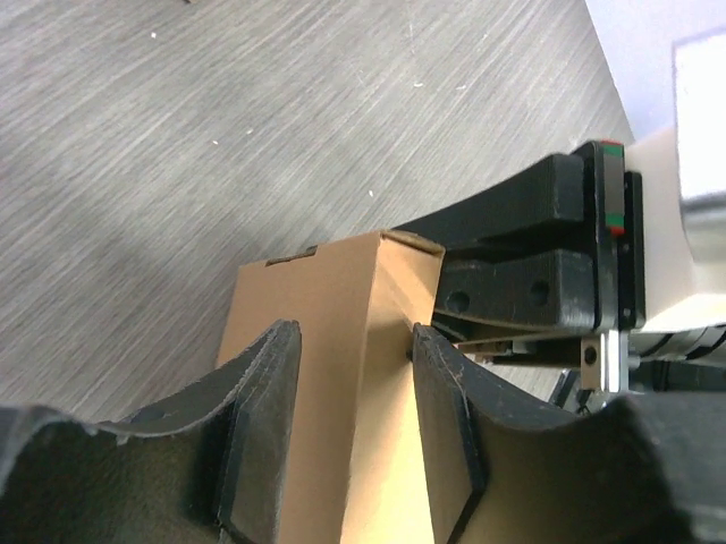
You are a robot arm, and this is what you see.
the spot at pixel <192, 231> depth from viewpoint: 9.2 inches
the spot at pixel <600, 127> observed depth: 19.6 inches
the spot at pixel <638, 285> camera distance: 5.0 inches
